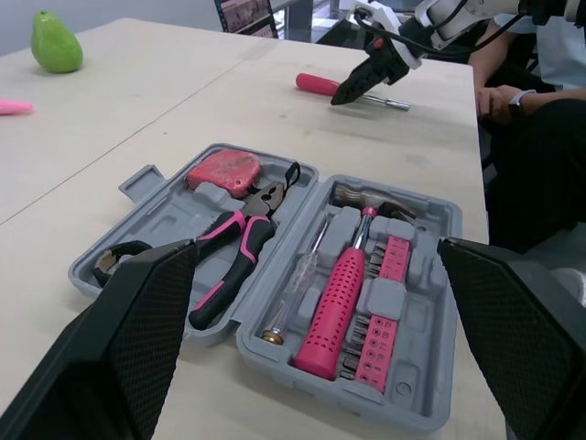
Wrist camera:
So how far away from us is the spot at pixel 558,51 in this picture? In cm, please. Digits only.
95.0
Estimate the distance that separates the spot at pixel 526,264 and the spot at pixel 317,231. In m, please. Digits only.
0.218
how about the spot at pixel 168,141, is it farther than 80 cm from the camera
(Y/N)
N
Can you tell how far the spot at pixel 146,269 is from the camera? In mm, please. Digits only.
71
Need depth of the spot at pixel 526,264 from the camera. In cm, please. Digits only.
7.1
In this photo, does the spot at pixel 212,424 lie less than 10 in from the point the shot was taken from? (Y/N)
Y
